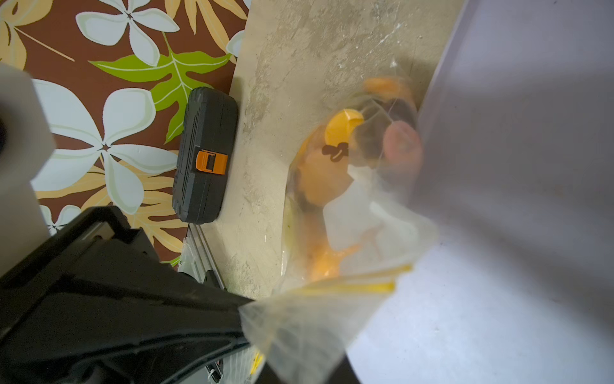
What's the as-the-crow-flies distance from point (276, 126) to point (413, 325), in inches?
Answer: 10.7 in
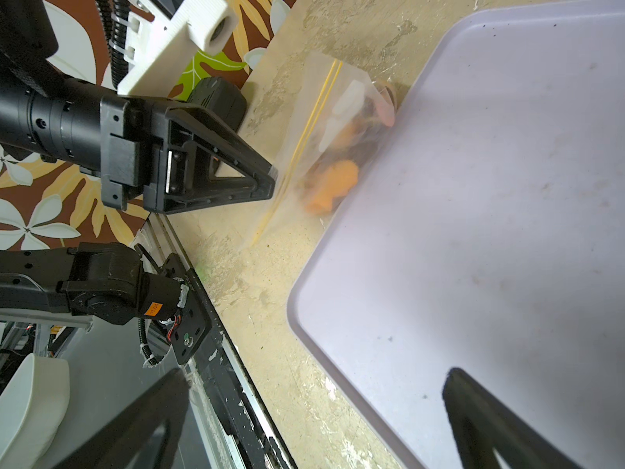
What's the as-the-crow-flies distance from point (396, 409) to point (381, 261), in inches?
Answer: 4.6 in
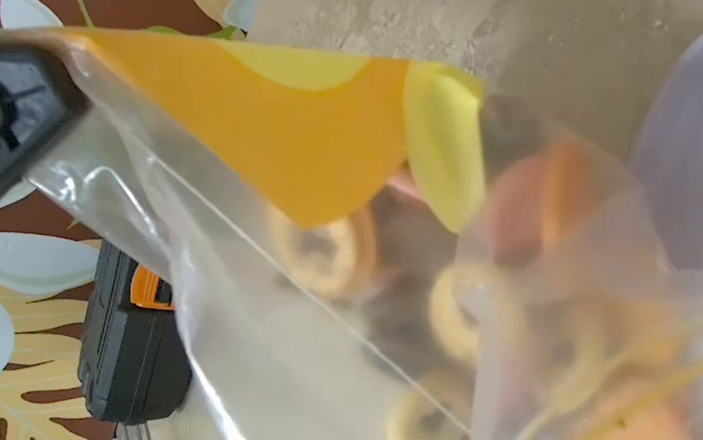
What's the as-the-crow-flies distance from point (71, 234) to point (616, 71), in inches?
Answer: 22.3 in
